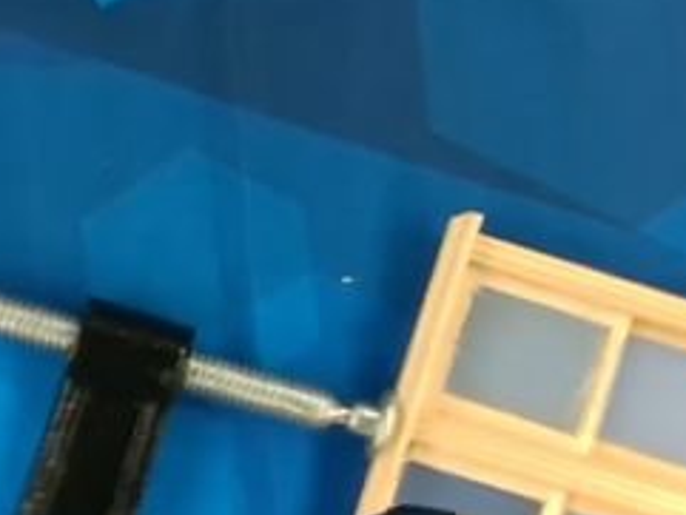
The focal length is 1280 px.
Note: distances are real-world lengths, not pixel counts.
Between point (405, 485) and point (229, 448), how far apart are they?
6.2 cm

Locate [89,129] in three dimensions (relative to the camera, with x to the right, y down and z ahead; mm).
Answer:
(-87, -44, 437)

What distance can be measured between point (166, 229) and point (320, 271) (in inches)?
2.19

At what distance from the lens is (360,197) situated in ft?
1.471

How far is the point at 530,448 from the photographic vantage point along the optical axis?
1.483 ft

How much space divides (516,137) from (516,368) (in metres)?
0.080

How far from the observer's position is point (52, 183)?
0.437 m

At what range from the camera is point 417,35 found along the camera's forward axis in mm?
447

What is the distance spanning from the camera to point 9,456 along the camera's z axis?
1.450ft

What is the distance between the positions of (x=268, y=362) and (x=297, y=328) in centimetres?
1.5

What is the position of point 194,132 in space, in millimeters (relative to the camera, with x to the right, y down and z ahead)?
(-51, -43, 441)

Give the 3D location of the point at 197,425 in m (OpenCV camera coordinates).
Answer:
(-0.051, 0.058, 0.448)

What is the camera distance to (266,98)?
0.443 meters

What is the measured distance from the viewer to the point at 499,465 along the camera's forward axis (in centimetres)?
44.9

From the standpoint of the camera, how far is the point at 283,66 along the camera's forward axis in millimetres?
443

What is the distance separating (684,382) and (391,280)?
0.108 metres

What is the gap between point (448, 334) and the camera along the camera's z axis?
1.452 feet

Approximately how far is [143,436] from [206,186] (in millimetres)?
88
